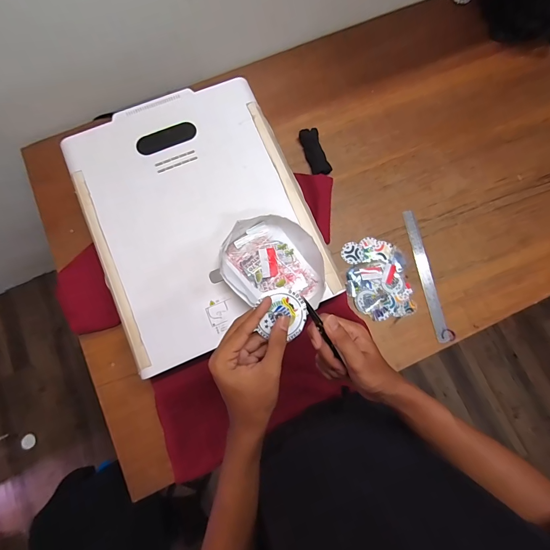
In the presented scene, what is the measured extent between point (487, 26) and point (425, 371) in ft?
4.246

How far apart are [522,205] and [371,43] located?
0.613 m

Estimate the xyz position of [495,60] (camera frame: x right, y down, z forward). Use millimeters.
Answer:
(601, -583, 876)

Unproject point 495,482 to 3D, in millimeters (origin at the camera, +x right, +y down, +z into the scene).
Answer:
(248, 233, 357)

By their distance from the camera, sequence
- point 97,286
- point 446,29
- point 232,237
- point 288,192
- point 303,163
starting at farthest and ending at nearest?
point 446,29 > point 303,163 > point 97,286 > point 288,192 > point 232,237

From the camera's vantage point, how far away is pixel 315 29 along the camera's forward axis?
1.292 metres

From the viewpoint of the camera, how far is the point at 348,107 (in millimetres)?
870

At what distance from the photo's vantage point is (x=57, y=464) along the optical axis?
4.514 ft

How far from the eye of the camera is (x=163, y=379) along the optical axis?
0.636 meters

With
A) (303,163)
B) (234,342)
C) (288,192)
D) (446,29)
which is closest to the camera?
(234,342)

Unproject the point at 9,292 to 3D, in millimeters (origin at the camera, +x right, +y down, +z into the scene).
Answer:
(-1260, 85, 1515)

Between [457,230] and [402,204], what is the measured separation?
0.146m

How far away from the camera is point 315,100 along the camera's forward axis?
874 mm

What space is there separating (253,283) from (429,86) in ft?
2.515

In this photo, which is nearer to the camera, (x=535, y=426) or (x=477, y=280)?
(x=477, y=280)

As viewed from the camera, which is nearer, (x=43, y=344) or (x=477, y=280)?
(x=477, y=280)

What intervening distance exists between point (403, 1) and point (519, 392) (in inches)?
66.23

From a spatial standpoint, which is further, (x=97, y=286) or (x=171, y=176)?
(x=97, y=286)

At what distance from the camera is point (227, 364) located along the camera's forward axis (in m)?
0.345

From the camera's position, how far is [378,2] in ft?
3.817

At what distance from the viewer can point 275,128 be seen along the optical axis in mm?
860

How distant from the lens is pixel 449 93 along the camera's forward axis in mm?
880

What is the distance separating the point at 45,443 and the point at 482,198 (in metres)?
1.876
